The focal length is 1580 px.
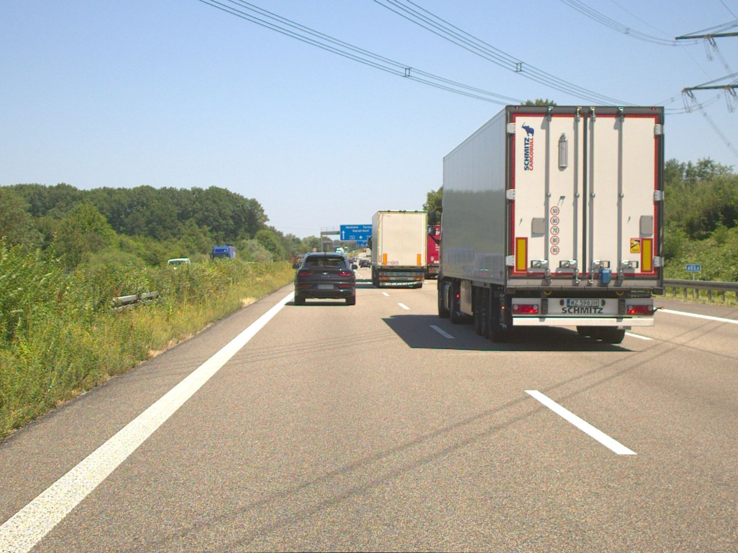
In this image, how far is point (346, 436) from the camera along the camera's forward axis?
13.5 meters

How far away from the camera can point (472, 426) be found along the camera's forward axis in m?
14.3

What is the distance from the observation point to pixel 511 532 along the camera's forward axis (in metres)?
8.80

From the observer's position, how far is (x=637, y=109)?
81.2 feet

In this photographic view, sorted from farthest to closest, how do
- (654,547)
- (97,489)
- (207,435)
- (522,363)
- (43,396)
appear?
(522,363)
(43,396)
(207,435)
(97,489)
(654,547)

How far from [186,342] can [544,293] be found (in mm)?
6254

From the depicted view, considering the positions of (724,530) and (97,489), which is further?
(97,489)

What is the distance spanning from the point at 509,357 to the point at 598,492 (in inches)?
545

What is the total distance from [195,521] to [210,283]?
34232mm

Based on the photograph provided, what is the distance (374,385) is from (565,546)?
10.5m

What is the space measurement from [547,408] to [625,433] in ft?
7.67

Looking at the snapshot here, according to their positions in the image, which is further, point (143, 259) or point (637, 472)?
point (143, 259)

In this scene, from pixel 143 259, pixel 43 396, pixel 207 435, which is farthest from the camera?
pixel 143 259

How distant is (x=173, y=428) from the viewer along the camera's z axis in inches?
548

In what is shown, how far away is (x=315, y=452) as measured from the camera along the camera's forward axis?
12355 millimetres

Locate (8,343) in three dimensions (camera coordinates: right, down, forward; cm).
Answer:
(-387, 71, 1691)

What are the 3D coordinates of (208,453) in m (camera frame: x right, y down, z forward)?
(-1.24, 1.36, 12.21)

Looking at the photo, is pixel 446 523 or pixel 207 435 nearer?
pixel 446 523

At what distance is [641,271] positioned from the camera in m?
24.7

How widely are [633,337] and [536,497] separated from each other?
58.4 feet

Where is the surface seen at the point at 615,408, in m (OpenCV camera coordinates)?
(2.50, 1.33, 16.01)

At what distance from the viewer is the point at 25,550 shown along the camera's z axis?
817cm

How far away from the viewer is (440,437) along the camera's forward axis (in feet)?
43.8
